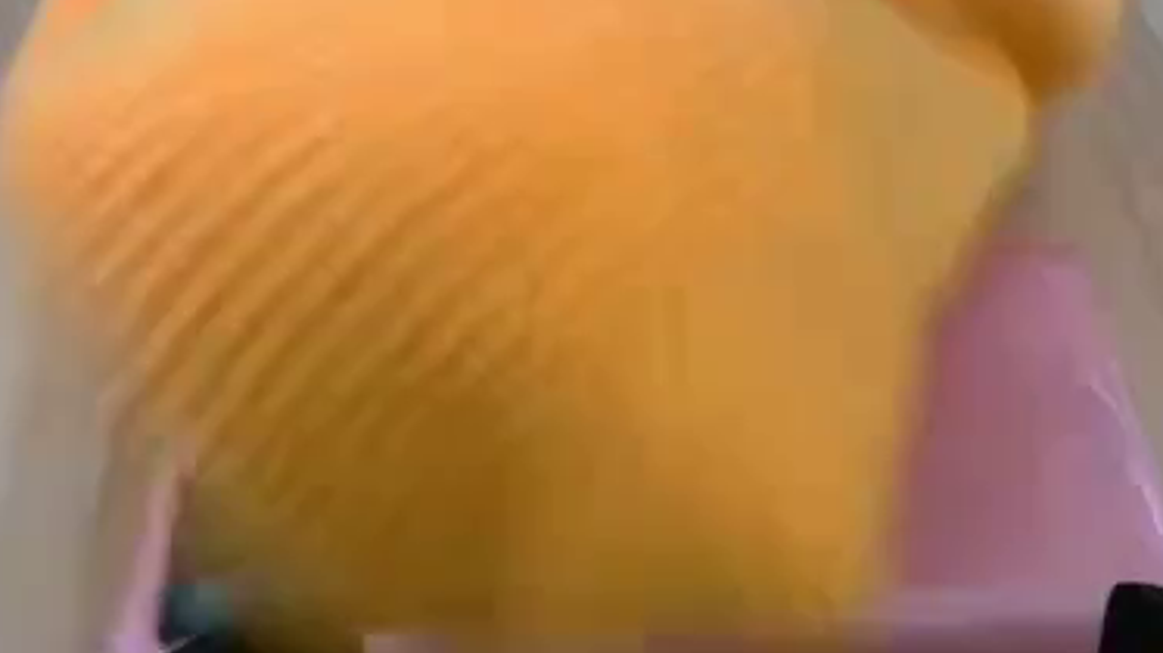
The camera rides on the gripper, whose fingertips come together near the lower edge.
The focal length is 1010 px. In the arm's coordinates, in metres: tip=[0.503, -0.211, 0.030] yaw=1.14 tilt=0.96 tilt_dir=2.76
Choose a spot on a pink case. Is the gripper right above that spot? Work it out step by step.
Pink case: at (1033, 489)
Where the gripper would land: (745, 633)
Offset right in the image ≈ 0.046 m
Offset up in the image ≈ 0.037 m
Image right, in the arm's axes = (cos(yaw), sin(yaw)) = (cos(1.14), sin(1.14)) = (0.418, 0.909)
Image up, in the arm's axes = (-sin(yaw), cos(yaw)) = (-0.909, 0.418)
Move = offset right × image right + offset up × image up = 0.046 × (0.418, 0.909) + 0.037 × (-0.909, 0.418) = (-0.014, 0.057) m
New position = tip + move = (0.503, -0.211) + (-0.014, 0.057) = (0.489, -0.154) m
Length of the move = √((-0.014)² + 0.057²) = 0.059 m
Lined up (within 0.02 m)? 0.059 ≥ 0.02, so no
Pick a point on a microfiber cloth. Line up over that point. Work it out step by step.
Microfiber cloth: at (508, 172)
Where the gripper would land: (745, 633)
Offset right in the image ≈ -0.015 m
Offset up in the image ≈ 0.009 m
Image right, in the arm's axes = (cos(yaw), sin(yaw)) = (cos(1.14), sin(1.14)) = (0.418, 0.909)
Image up, in the arm's axes = (-sin(yaw), cos(yaw)) = (-0.909, 0.418)
Move = offset right × image right + offset up × image up = -0.015 × (0.418, 0.909) + 0.009 × (-0.909, 0.418) = (-0.014, -0.010) m
New position = tip + move = (0.503, -0.211) + (-0.014, -0.010) = (0.489, -0.221) m
Length of the move = √((-0.014)² + (-0.010)²) = 0.017 m
Lined up to begin with (within 0.02 m)? 0.017 < 0.02, so yes
